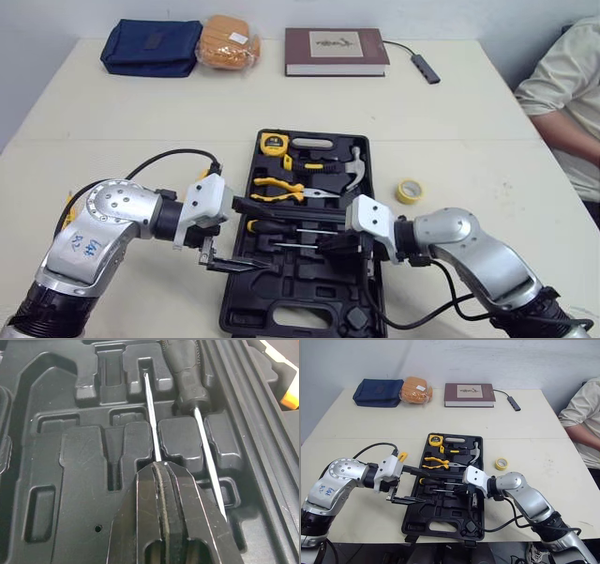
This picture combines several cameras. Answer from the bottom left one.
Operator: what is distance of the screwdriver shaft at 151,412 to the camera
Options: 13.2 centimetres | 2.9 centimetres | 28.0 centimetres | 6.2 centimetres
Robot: 13.2 centimetres
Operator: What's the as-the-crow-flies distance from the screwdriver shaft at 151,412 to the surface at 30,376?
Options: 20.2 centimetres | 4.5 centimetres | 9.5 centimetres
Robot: 9.5 centimetres
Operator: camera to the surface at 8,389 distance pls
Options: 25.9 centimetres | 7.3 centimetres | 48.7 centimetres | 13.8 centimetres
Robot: 13.8 centimetres
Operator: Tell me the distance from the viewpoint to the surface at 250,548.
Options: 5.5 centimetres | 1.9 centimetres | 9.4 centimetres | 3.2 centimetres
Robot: 9.4 centimetres
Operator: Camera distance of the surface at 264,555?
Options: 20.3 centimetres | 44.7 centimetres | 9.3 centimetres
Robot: 9.3 centimetres
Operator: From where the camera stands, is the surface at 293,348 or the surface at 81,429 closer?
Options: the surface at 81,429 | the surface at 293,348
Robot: the surface at 81,429
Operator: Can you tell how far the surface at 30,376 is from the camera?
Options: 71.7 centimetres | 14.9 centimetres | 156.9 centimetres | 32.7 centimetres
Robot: 14.9 centimetres
